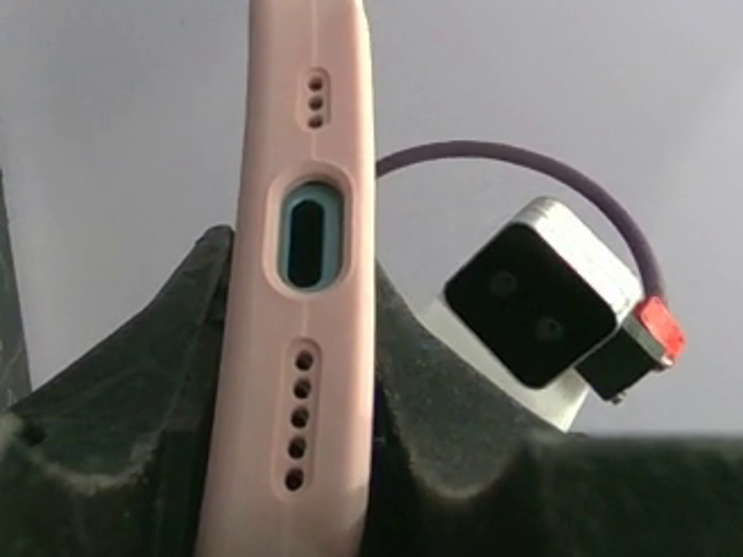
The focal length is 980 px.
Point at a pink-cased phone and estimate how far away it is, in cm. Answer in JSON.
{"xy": [288, 463], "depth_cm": 7.7}
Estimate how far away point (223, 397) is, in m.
0.084
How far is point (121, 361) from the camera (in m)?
0.095
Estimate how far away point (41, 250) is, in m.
0.789
